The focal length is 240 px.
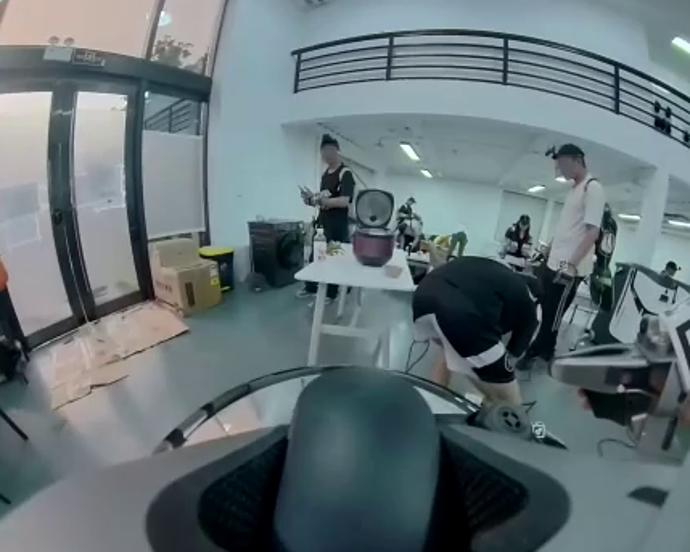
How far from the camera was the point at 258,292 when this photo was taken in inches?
116.01

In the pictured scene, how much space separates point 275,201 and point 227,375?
119.49 inches

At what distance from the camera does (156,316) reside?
2144 mm

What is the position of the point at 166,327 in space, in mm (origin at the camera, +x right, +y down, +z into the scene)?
(-1669, 432, 1967)

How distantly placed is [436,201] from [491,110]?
431.5 centimetres

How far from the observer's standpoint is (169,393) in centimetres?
124.5

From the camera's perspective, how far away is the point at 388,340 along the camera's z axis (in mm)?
1281

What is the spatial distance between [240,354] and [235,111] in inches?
119.44

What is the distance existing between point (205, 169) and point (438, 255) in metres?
3.072

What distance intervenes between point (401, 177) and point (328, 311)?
5570 mm

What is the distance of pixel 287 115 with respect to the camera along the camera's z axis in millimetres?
3529

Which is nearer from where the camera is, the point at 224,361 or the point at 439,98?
the point at 224,361

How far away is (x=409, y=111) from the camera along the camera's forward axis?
9.168ft

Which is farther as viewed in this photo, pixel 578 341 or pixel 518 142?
pixel 518 142

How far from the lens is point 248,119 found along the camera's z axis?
3.025 m

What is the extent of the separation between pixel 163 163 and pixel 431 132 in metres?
3.848

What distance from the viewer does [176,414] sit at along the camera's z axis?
3.607ft

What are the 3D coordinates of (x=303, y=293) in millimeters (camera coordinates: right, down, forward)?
(-518, 213, 2978)

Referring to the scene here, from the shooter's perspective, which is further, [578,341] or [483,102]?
[483,102]

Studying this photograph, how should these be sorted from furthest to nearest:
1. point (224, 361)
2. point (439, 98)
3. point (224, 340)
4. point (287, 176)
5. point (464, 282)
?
point (287, 176)
point (439, 98)
point (224, 340)
point (224, 361)
point (464, 282)

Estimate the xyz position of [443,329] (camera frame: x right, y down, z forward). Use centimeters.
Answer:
(32.0, 17.0, 73.9)

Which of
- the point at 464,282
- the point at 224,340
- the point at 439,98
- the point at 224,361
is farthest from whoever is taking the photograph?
the point at 439,98

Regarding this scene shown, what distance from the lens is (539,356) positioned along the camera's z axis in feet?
5.725
